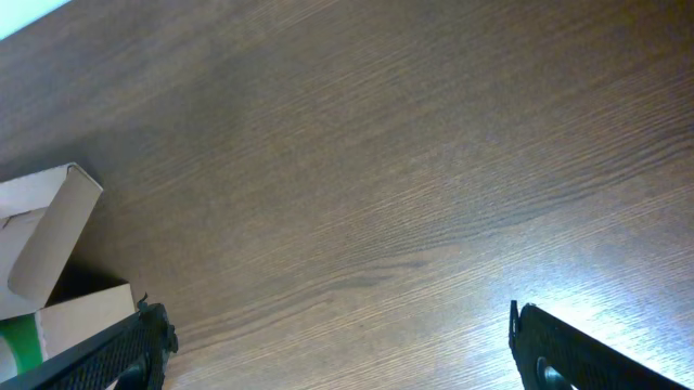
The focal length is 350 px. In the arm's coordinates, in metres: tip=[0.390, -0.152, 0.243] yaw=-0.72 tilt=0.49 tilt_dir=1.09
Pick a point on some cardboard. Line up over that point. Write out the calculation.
Cardboard: at (71, 191)
Spot straight below the gripper: (376, 240)
Error right in the image: about -0.292 m
Error up in the image: about 0.046 m
Image right, in the arm's axes = (cos(yaw), sin(yaw)) = (cos(-0.72), sin(-0.72)) = (0.752, -0.659)
Image up, in the arm's axes = (-sin(yaw), cos(yaw)) = (0.659, 0.752)
Move = error right * image right + error up * image up = -0.292 * (0.752, -0.659) + 0.046 * (0.659, 0.752) = (-0.189, 0.227) m
Goal = tip + move = (0.390, -0.152) + (-0.189, 0.227) = (0.201, 0.075) m
Distance to move = sqrt((-0.189)^2 + 0.227^2) = 0.295 m
Lined up before the move (within 0.02 m)? 0.295 >= 0.02, so no
